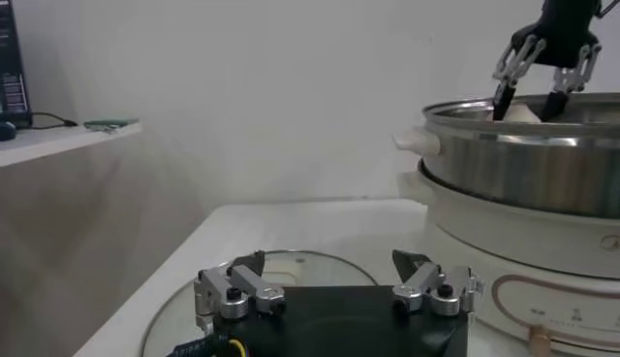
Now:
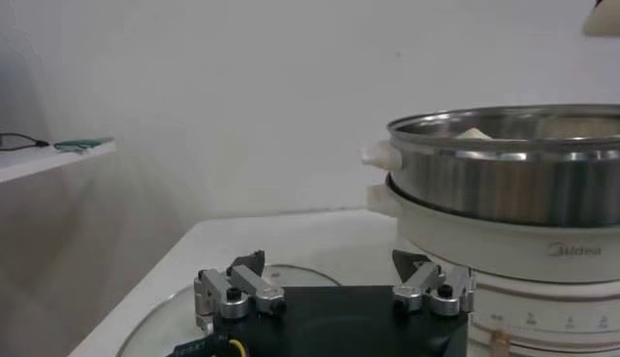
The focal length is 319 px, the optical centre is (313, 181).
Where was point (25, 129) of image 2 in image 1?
[54, 109]
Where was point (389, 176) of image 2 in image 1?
[422, 162]
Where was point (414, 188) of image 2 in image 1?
[451, 174]
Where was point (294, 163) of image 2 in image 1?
[317, 149]
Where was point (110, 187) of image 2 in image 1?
[134, 169]
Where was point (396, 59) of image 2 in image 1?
[427, 44]
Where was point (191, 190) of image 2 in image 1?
[213, 174]
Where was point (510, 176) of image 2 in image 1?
[556, 162]
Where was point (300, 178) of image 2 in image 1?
[322, 165]
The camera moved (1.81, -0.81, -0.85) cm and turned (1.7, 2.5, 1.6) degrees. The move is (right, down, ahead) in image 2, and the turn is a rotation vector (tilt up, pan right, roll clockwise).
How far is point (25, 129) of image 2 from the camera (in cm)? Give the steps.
In image 1: (54, 109)
Lens distortion: small
With the camera's turn undone = (54, 109) rotated by (-1.7, -2.5, -1.6) degrees = (30, 124)
Shift in x = 30 - 25 = 5 px, too small to triangulate
Estimated depth: about 72.3 cm
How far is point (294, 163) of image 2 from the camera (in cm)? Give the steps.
In image 1: (317, 149)
Lens distortion: small
With the camera's turn undone = (317, 149) rotated by (-1.7, -2.5, -1.6) degrees = (302, 159)
Shift in x = 302 - 294 = 8 px, too small to triangulate
Estimated depth: about 71.7 cm
